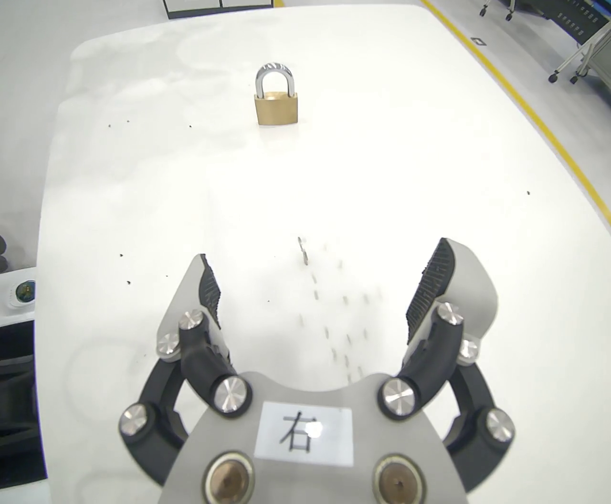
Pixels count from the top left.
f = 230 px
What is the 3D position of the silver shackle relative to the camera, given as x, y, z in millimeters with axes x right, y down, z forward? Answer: (-38, -169, 221)
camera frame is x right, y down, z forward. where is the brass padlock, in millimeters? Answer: (-34, -140, 243)
